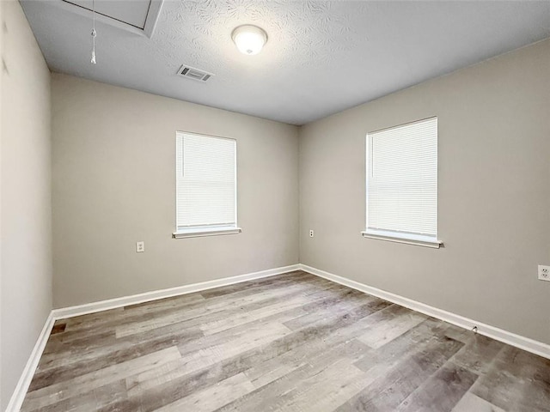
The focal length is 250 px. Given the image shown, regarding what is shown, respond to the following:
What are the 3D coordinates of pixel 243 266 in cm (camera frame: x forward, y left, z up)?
(383, 47, -92)

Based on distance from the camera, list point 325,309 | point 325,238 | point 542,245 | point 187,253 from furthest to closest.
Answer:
point 325,238 → point 187,253 → point 325,309 → point 542,245

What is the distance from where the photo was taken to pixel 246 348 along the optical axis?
2.10 m

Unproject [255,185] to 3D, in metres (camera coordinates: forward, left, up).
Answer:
(3.94, 0.30, 0.31)

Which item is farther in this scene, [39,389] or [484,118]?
[484,118]

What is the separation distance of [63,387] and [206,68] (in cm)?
274

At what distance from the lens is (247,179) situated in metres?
3.86

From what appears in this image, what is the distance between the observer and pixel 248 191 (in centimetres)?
387

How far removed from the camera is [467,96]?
7.88ft

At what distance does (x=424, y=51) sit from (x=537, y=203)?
5.08 ft

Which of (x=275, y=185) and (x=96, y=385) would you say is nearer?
(x=96, y=385)

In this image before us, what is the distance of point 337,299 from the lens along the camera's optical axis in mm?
3096

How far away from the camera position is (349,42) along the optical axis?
205cm

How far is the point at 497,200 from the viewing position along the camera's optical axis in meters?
2.24

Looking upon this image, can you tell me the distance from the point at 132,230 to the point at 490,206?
368cm

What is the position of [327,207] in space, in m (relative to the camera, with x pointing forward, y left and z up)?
(3.90, -0.81, -0.02)

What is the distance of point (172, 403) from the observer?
1.52 metres

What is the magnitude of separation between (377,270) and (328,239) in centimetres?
89

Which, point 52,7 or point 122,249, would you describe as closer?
point 52,7

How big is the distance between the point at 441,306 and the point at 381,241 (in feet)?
2.97

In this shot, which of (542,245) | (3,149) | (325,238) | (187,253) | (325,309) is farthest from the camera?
(325,238)

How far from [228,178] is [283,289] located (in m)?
1.76

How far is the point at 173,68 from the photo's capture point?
8.04 feet
